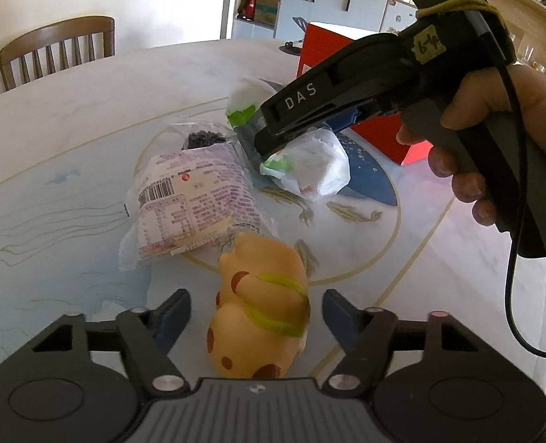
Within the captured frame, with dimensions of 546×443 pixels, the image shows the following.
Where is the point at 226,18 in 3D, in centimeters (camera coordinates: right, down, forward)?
(-46.1, -216.8, 264.1)

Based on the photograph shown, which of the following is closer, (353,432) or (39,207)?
(353,432)

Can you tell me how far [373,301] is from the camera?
7.50 inches

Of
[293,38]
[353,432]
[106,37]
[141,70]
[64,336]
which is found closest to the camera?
[353,432]

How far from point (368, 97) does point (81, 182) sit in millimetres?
231

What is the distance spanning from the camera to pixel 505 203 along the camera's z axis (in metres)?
0.12

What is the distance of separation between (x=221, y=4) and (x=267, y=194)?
1.34m

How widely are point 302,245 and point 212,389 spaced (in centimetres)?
16.3

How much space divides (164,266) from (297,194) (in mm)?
115

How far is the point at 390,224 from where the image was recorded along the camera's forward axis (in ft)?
0.81

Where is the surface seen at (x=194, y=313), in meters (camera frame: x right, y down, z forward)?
(-0.045, 0.054, 0.165)

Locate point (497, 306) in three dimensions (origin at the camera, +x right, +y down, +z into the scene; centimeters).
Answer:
(20.0, 7.4, 20.3)

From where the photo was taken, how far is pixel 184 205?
17.6cm

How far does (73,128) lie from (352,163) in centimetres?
31.3

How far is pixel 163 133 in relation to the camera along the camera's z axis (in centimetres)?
28.6

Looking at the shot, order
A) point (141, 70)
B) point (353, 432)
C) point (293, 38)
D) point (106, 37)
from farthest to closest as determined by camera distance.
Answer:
point (293, 38), point (106, 37), point (141, 70), point (353, 432)

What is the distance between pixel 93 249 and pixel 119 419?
0.551 ft

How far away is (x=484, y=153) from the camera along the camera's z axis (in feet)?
0.38

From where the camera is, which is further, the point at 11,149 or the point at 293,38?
the point at 293,38

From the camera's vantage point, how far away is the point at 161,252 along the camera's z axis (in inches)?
6.72

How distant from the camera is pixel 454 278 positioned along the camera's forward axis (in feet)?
0.71

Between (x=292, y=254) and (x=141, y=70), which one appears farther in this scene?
(x=141, y=70)

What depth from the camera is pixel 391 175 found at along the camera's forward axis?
0.30 metres
